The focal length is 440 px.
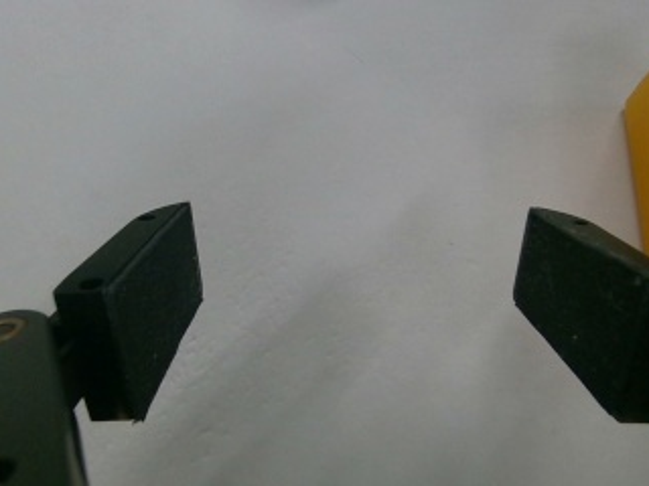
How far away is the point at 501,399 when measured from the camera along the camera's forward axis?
132 millimetres

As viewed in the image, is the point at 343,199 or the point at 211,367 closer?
the point at 211,367

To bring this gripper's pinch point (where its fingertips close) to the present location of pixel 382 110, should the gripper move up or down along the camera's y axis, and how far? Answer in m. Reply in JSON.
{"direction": "up", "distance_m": 0.048}

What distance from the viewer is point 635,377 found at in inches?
2.84

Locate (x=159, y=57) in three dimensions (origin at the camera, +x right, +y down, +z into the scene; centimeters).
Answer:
(-7.0, -7.9, 18.7)

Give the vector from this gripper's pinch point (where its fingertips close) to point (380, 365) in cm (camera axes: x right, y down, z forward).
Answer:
(1.2, 4.3, 2.9)

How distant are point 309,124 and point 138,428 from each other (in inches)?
4.74

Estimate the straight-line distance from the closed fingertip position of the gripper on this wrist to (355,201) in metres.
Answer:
0.053

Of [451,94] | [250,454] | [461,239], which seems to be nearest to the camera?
[250,454]

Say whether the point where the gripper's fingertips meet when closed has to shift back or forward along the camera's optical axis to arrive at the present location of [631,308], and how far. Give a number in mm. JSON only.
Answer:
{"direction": "back", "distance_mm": 36}

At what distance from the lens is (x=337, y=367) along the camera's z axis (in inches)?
5.39

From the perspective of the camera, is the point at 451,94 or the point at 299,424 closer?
the point at 299,424

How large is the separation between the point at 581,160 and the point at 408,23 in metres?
0.092

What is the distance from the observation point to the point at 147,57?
0.187 m

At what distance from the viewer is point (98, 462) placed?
12.8 centimetres

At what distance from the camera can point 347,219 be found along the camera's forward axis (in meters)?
0.156

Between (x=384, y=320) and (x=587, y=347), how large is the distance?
2.67 inches

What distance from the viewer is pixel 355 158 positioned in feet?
0.543

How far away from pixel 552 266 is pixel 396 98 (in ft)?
0.353

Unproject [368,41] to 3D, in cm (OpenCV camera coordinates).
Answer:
(1.9, -8.6, 18.7)

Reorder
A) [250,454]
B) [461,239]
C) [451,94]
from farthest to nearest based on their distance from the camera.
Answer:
[451,94], [461,239], [250,454]

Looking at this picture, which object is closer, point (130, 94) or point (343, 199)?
point (343, 199)

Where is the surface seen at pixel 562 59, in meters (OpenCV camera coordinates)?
(0.099, -0.077, 0.181)

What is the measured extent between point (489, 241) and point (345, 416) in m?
0.076

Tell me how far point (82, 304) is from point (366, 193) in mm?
108

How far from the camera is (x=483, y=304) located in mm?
144

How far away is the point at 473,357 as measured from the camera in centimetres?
13.7
